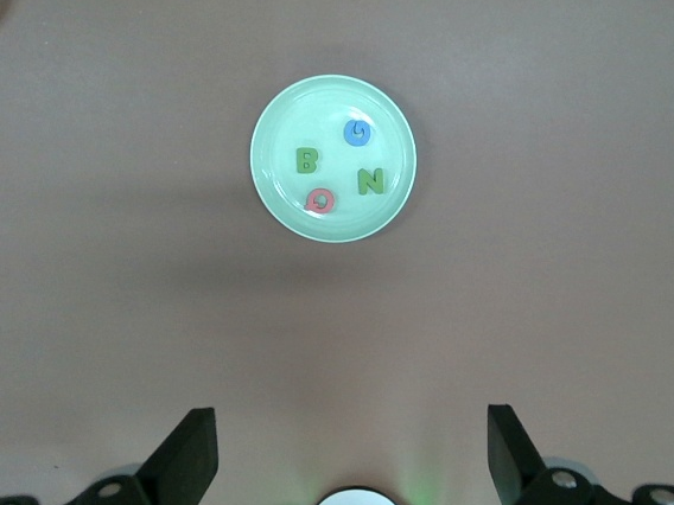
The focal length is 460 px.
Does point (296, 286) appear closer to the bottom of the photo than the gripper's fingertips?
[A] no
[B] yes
[A] no

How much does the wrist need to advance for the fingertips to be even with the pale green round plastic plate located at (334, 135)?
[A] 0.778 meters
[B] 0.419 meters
[B] 0.419 meters

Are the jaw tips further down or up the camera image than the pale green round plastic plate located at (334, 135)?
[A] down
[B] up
[A] down

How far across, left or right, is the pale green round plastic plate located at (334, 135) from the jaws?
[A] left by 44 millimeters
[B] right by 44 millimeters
[A] left by 44 millimeters

